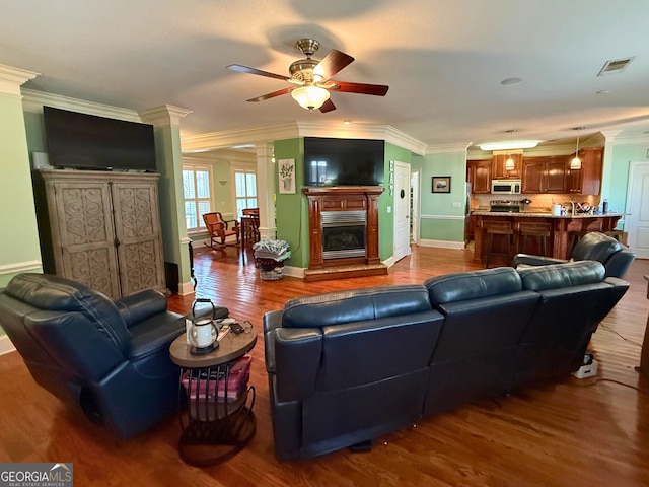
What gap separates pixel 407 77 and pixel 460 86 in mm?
719

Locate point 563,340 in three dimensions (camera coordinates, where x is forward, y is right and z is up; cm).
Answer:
(227, 165, -67)

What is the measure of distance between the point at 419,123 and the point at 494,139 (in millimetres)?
2871

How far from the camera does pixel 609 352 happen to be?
2.93 m

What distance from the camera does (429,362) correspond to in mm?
1871

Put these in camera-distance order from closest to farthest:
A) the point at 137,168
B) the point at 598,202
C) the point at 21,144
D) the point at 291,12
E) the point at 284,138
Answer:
the point at 291,12
the point at 21,144
the point at 137,168
the point at 284,138
the point at 598,202

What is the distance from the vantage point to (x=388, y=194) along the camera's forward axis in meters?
6.23

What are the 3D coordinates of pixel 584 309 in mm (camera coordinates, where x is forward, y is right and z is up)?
(2141, 1700, -434)

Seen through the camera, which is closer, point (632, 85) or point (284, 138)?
point (632, 85)

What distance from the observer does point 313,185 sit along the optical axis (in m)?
5.40

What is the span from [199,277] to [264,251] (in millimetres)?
1347

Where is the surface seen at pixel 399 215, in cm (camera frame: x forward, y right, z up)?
(684, 156, 58)

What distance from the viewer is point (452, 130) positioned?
240 inches

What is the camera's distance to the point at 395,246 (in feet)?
22.2

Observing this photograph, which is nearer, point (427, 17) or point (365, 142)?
point (427, 17)

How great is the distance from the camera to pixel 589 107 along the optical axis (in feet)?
14.7

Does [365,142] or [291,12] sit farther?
[365,142]

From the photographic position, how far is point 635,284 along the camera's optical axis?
16.2ft

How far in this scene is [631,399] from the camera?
89.8 inches

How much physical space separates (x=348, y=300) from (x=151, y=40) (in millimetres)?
2383

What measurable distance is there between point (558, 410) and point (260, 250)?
4.26 m

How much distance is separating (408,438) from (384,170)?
188 inches

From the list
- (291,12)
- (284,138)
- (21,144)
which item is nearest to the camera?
(291,12)
